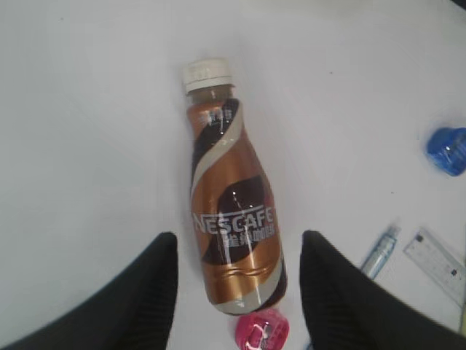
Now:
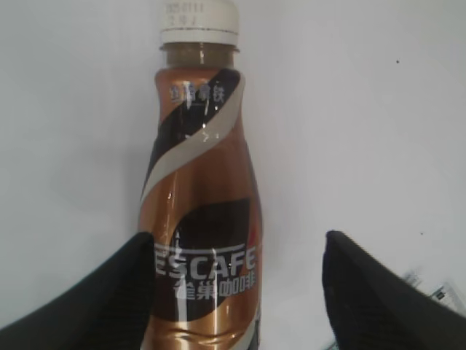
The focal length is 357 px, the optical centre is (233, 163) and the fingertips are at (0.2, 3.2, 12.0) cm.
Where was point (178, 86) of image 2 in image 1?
[203, 114]
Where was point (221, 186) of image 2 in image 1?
[240, 170]
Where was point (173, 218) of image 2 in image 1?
[215, 195]
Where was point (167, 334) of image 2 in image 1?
[223, 274]
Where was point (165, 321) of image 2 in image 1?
[221, 265]
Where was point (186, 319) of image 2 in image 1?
[235, 260]
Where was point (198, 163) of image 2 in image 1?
[223, 159]
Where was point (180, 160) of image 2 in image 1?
[212, 159]
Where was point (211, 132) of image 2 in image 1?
[228, 138]
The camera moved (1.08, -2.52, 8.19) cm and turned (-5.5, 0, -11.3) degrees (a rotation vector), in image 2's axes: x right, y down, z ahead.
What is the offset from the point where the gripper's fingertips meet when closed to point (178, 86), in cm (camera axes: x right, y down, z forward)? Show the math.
Match in image 1: (203, 114)
Lens distortion: small
With the camera's turn undone = (203, 114) rotated by (5.5, 0, 11.3) degrees = (216, 74)
Disparity in x = 216 - 178 = 38 px
Pixels from centre = 216 - 233 = -17 px
Depth = (focal length · move right - pixels from centre · move ahead) / disparity = (357 · 1.08 - (-17) · 8.19) / 38 = (385.56 - (-139.23)) / 38 = 524.79 / 38 = 13.8 cm
Right of the camera = (x - centre x) · depth / focal length = (178 - 233) · 13.8 / 357 = -2.1 cm
Down from the camera = (y - centre y) · depth / focal length = (86 - 163) · 13.8 / 357 = -3.0 cm
Offset = (right, down, depth) - fingertips = (-2.1, -3.0, 13.8) - (0.2, 3.2, 12.0) = (-2.3, -6.2, 1.8) cm
Between the fingers? no
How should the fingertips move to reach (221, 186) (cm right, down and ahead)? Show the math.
Match in image 1: (240, 170)
Lens distortion: small
With the camera's turn undone = (240, 170) rotated by (5.5, 0, 11.3) degrees = (242, 137)
Disparity in y = 137 - 186 = -49 px
Pixels from centre = 137 - 163 = -26 px
Depth = (focal length · move down - pixels from centre · move ahead) / disparity = (357 · (-2.52) - (-26) · 8.19) / (-49) = (-899.64 - (-212.94)) / (-49) = -686.7 / (-49) = 14.0 cm
Right of the camera = (x - centre x) · depth / focal length = (221 - 233) · 14.0 / 357 = -0.5 cm
Down from the camera = (y - centre y) · depth / focal length = (186 - 163) · 14.0 / 357 = 0.9 cm
Offset = (right, down, depth) - fingertips = (-0.5, 0.9, 14.0) - (0.2, 3.2, 12.0) = (-0.7, -2.3, 2.0) cm
Between the fingers? no
